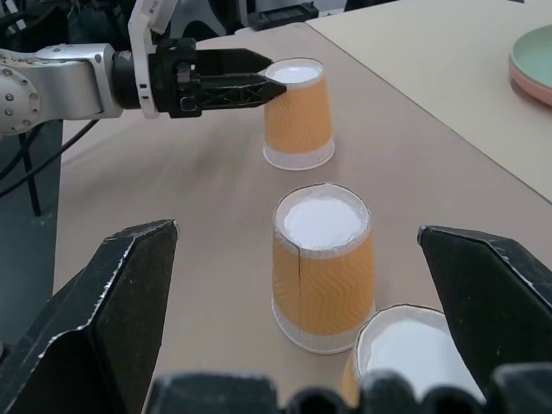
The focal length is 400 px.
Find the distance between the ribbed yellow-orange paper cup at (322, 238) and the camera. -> around 20.7 cm
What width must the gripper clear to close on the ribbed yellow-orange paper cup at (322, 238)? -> around 5.7 cm
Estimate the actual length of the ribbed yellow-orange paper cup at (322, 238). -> around 10.4 cm
